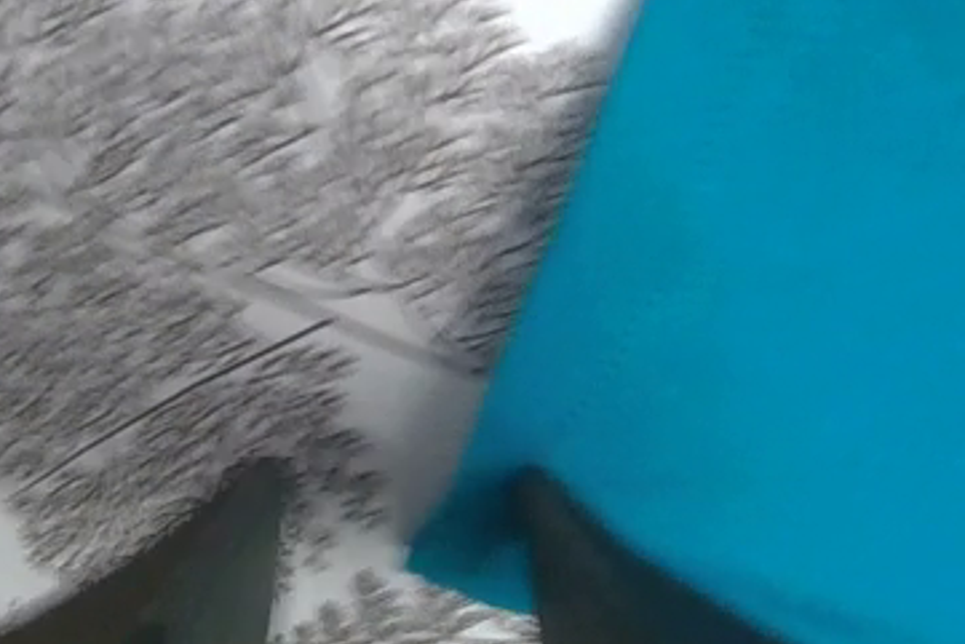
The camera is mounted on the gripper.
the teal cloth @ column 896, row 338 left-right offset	Right by 6.8 cm
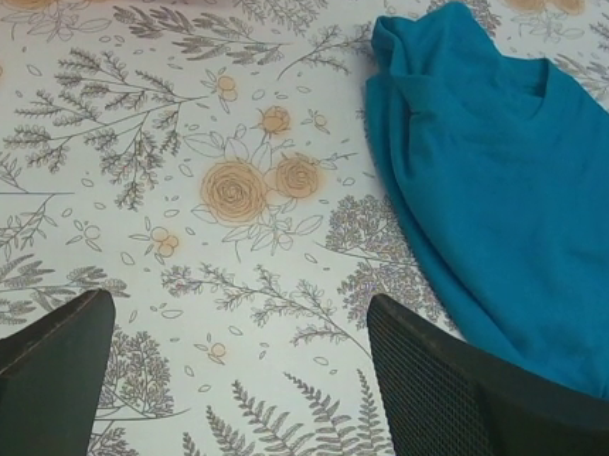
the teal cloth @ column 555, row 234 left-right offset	Right by 19.1 cm
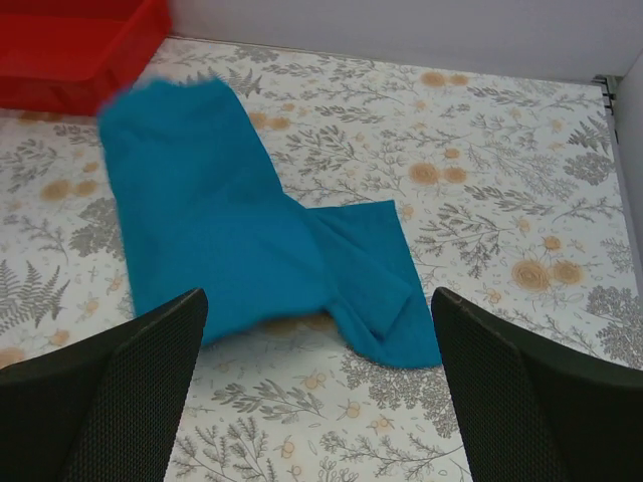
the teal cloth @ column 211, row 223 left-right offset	Left by 12.1 cm
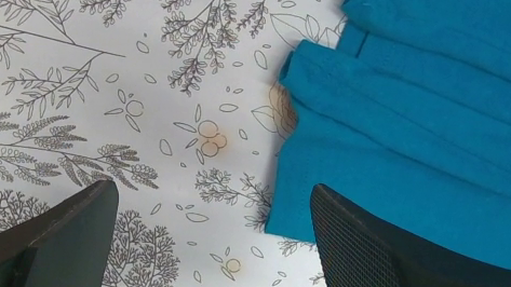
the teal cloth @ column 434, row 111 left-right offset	Right by 10.8 cm
